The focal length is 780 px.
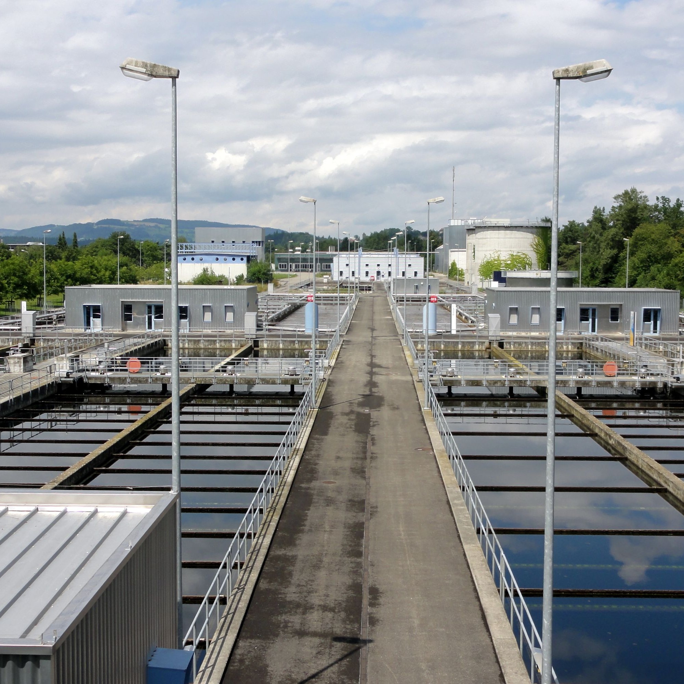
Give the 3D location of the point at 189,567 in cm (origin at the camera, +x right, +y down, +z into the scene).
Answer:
(-336, 497, 1712)

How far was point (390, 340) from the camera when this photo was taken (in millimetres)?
45906

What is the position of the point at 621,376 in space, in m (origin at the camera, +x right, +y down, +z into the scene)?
(13.02, 1.58, 36.16)

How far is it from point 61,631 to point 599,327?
5046cm

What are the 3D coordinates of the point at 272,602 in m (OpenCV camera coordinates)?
(-1.13, 4.27, 12.73)

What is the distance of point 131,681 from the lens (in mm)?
8719

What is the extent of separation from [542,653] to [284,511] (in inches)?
314

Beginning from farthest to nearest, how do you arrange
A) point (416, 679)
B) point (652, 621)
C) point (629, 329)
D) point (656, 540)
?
point (629, 329) > point (656, 540) > point (652, 621) > point (416, 679)

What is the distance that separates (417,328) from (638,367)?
21.0 meters

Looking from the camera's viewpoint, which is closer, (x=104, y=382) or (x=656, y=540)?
(x=656, y=540)

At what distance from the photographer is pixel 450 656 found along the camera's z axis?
1109cm

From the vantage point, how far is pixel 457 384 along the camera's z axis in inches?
1357

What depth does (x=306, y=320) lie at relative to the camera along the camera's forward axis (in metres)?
45.0

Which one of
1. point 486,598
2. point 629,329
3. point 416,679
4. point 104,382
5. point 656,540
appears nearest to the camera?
point 416,679

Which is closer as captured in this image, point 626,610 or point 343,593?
point 343,593

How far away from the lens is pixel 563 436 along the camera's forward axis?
1137 inches

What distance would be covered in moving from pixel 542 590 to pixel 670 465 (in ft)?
39.8

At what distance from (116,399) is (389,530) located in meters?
22.9

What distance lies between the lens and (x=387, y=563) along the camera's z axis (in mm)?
14219

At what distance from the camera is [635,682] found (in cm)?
1328

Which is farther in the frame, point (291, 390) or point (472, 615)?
point (291, 390)

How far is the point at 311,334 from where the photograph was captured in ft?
154

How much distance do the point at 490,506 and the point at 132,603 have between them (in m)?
14.5
